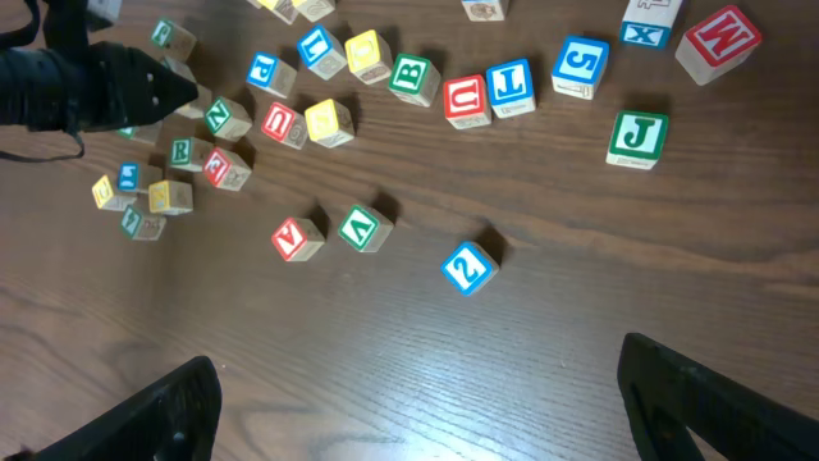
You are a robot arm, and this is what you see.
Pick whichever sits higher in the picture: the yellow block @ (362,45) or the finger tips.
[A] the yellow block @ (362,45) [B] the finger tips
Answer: A
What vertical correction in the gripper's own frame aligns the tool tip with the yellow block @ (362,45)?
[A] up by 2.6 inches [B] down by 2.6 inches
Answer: A
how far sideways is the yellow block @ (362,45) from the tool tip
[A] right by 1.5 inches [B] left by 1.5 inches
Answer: B
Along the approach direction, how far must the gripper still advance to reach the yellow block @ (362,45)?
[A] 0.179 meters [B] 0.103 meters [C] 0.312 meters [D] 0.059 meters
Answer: C
